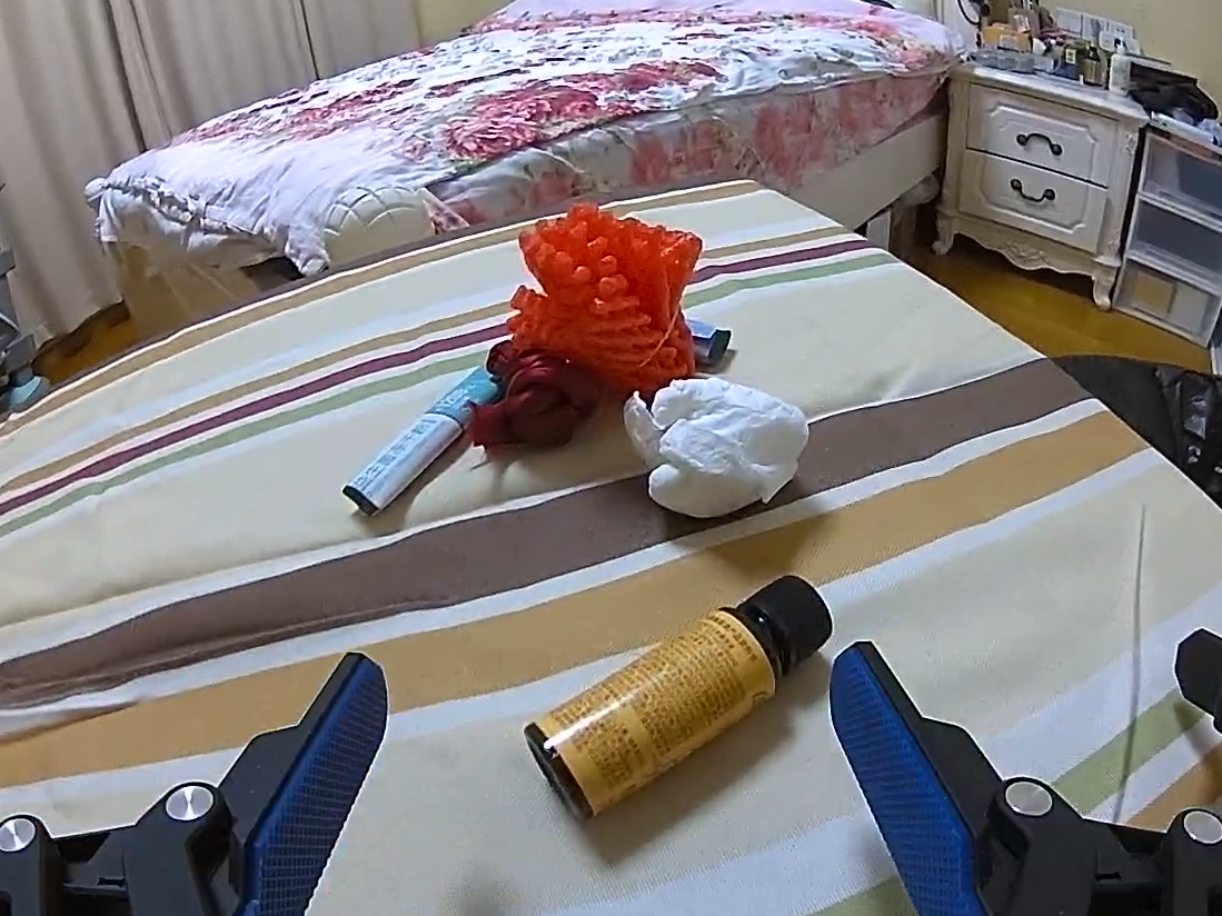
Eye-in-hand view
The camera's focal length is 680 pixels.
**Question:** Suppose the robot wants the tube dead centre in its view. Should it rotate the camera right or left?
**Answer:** Left

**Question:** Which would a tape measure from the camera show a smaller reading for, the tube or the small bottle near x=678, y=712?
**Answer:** The small bottle

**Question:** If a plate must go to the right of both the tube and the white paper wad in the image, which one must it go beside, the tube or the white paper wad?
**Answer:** The white paper wad

